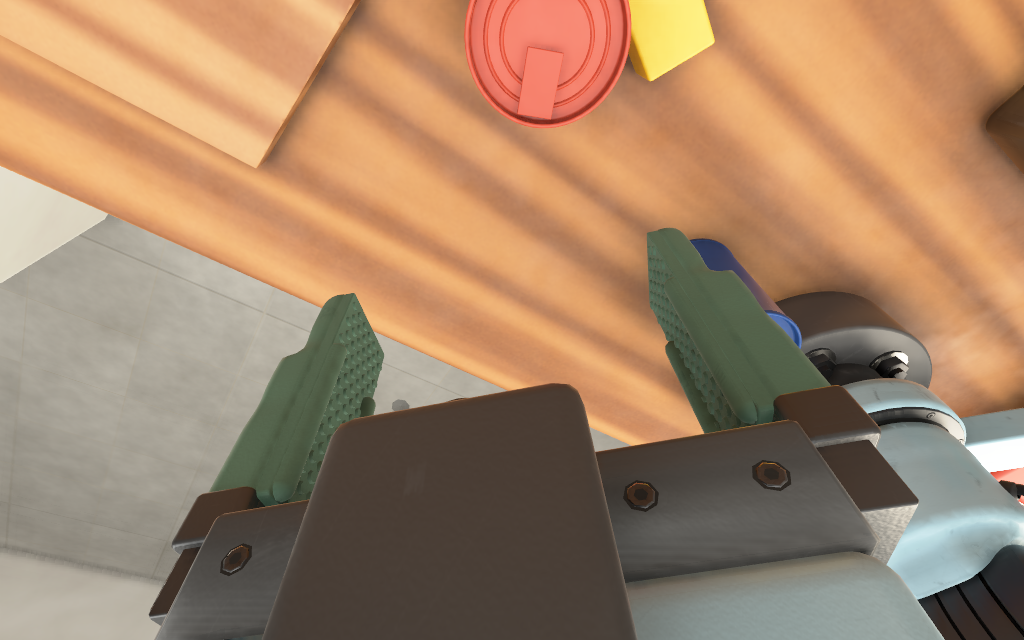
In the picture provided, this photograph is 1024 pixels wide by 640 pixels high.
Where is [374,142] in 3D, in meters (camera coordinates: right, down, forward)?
(-0.081, -0.105, 0.278)

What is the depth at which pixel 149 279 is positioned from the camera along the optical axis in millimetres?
1367

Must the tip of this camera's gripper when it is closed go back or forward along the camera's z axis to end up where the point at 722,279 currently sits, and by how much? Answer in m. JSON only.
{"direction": "back", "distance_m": 0.041}

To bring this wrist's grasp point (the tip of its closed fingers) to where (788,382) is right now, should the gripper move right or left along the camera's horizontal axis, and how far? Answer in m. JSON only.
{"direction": "right", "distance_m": 0.054}

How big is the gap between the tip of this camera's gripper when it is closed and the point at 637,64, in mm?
168

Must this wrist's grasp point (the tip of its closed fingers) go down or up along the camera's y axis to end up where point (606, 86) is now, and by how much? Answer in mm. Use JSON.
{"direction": "up", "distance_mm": 85}

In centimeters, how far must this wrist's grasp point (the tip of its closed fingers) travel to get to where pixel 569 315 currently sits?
20.4

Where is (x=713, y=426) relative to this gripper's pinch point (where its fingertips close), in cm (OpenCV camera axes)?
(5.0, 3.3, -4.7)

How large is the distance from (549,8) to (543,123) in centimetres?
3.9

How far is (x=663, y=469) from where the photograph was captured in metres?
0.07

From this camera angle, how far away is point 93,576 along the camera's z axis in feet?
7.33

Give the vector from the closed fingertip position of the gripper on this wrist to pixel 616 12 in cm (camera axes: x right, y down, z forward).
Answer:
(4.0, -10.5, 1.4)

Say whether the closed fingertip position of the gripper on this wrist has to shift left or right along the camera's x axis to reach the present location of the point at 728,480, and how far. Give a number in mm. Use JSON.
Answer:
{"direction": "right", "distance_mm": 32}

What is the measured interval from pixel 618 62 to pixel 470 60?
0.186 feet

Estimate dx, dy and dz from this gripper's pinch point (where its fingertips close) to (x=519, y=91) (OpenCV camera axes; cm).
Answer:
(0.5, -8.3, 2.8)

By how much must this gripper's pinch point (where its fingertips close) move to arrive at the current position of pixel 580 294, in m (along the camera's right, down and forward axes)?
(0.053, -0.011, 0.188)

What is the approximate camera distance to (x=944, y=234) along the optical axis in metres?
0.33

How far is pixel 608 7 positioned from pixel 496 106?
53 mm

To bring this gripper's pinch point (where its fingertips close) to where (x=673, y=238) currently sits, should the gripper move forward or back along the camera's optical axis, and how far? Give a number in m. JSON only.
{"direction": "back", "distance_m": 0.020}

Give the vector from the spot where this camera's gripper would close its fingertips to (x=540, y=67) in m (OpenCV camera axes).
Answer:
(0.013, -0.089, 0.021)
